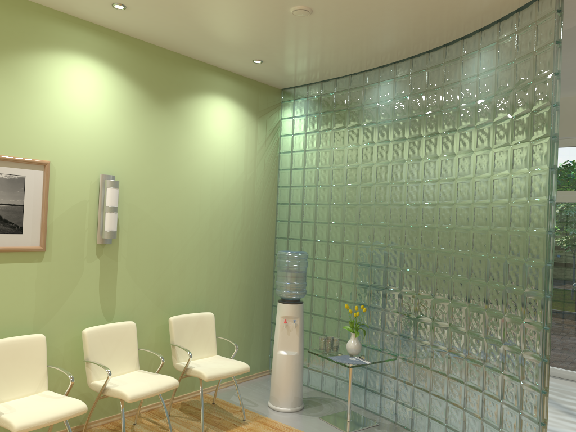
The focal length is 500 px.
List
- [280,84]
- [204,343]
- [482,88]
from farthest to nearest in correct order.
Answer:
[280,84]
[204,343]
[482,88]

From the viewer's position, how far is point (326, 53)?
15.0 ft

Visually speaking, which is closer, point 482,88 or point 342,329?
point 482,88

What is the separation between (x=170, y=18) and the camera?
12.9 ft

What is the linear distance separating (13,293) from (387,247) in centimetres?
315

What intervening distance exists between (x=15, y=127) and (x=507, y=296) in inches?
147

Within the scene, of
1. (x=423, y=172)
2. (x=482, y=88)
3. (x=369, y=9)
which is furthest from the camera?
(x=423, y=172)

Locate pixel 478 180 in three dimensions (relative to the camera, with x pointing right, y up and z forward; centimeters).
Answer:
(146, 27, 382)

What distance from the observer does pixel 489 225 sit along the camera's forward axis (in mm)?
3691

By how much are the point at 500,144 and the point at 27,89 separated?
3507 millimetres

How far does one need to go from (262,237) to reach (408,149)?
1998 millimetres

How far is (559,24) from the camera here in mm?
3149

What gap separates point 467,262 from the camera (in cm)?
389

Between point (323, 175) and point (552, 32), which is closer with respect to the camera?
point (552, 32)

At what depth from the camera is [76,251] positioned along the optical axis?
4.03 metres

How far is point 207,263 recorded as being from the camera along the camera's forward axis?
16.7ft

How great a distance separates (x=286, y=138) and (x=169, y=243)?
1.94m

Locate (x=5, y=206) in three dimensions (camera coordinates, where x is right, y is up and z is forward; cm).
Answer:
(-205, 7, 362)

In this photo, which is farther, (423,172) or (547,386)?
(423,172)

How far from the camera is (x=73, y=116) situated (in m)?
3.99

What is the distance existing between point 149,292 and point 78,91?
1.85 m

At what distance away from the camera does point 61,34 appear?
12.8ft

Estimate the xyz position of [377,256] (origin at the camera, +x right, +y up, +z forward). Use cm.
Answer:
(86, -39, 482)
